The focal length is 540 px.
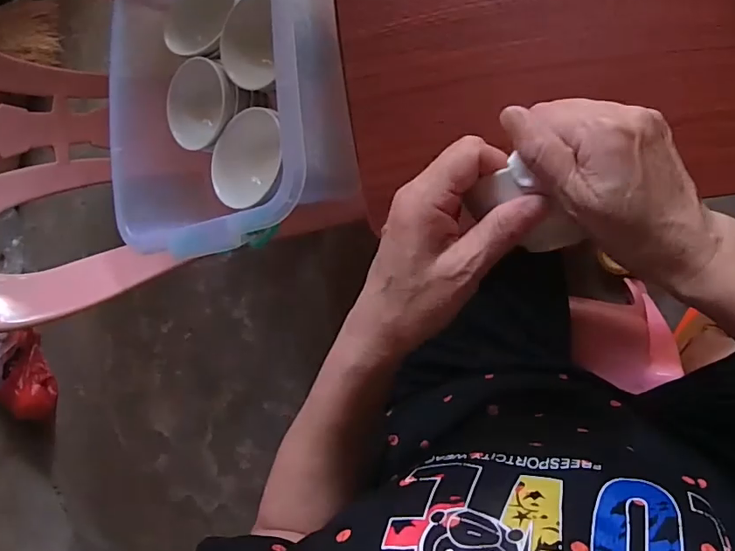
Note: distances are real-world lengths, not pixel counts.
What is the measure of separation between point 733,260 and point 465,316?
0.298 metres

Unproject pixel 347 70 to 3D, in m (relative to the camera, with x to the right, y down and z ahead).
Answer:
(-0.026, -0.184, 0.465)

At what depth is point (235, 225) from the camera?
0.450 metres

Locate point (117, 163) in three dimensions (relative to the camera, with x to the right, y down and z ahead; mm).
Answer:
(-266, -113, 508)

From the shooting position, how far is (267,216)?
437mm

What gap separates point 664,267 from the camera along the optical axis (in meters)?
0.232

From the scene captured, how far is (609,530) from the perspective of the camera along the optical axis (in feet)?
0.750

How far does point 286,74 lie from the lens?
41.8 cm

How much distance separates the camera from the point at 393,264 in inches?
10.91

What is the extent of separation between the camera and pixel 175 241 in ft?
1.580

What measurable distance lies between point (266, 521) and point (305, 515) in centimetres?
5.2

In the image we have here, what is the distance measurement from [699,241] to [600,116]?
0.079 meters

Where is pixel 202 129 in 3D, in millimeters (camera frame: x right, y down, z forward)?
(-190, -158, 567)

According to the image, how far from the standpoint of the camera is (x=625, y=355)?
1.709ft

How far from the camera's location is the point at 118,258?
1.818 ft
